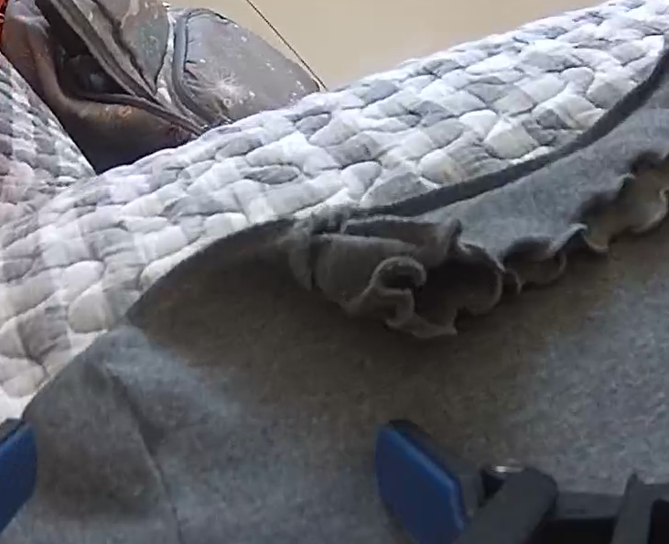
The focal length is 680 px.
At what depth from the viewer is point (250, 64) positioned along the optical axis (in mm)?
680

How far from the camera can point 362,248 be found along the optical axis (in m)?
0.168

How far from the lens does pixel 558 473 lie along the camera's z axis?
0.480ft

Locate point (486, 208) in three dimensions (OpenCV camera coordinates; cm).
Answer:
(4.3, -1.7, 18.7)

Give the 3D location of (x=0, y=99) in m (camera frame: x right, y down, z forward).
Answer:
(-0.222, -0.118, 0.411)

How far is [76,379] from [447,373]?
0.316 feet

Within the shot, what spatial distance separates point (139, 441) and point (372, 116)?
15.0 cm

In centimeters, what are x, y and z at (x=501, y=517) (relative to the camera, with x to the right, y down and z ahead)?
(2.3, 3.2, 8.6)

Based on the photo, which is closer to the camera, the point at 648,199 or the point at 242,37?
the point at 648,199

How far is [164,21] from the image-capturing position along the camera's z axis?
2.078 feet

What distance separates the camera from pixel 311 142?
0.813 feet

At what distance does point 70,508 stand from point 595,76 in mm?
232

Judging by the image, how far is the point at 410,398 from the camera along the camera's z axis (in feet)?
0.541

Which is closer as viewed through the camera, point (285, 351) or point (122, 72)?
point (285, 351)

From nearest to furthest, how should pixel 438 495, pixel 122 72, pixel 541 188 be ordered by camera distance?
pixel 438 495
pixel 541 188
pixel 122 72

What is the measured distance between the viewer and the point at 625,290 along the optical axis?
0.176m

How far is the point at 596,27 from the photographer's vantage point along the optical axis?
28.1 centimetres

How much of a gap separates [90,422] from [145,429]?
1.5 centimetres

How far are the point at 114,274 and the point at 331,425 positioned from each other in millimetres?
87

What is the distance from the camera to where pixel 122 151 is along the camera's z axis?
1.750ft

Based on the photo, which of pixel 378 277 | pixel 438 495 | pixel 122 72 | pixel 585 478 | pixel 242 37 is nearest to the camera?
pixel 438 495

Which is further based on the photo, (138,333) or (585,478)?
(138,333)

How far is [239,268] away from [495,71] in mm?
142
